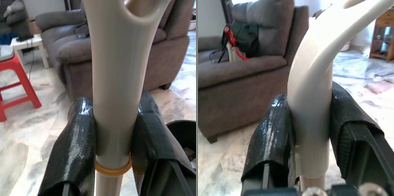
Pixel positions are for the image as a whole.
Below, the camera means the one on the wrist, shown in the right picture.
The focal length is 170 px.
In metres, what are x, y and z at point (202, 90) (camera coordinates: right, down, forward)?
(-0.513, -0.043, 0.886)

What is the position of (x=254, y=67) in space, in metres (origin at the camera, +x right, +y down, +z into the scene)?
(-0.247, -0.178, 0.973)

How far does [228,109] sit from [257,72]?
284 millimetres

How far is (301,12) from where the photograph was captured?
3.333ft

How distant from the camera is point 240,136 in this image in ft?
3.812

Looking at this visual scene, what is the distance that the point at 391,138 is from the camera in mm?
1067

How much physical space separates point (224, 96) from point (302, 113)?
976mm

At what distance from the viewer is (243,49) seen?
1058 millimetres

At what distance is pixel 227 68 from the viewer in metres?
0.924

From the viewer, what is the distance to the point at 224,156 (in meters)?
1.019

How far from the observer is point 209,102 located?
36.63 inches

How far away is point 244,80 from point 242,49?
0.784ft

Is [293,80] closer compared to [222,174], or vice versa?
[293,80]

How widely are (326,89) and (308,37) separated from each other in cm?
2.2

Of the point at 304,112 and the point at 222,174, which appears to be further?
the point at 222,174

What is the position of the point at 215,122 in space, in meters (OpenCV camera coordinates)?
(-0.500, 0.150, 1.008)

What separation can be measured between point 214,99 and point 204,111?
92 millimetres

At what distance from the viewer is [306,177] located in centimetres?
10.2

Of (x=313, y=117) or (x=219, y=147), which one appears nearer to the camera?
(x=313, y=117)

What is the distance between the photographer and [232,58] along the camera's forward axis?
109.8cm

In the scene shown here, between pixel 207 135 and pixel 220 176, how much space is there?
28.2 cm
